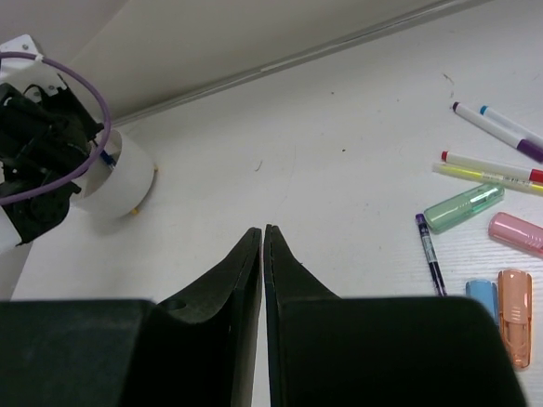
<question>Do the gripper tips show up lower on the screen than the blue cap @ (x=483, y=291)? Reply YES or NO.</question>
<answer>NO.</answer>
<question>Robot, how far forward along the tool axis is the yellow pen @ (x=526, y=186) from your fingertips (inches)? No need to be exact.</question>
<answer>6 inches.</answer>
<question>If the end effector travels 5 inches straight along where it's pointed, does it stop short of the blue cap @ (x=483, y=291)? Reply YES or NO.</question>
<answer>NO.</answer>
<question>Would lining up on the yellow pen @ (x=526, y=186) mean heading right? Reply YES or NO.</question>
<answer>YES.</answer>
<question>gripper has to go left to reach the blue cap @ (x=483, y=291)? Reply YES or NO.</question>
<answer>NO.</answer>
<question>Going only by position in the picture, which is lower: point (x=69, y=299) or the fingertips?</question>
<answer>Point (x=69, y=299).</answer>
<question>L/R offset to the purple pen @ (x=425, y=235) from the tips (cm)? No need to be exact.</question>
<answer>Right 17 centimetres.</answer>
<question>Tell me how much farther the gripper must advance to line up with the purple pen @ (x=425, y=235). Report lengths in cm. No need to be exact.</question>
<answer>14 centimetres.</answer>
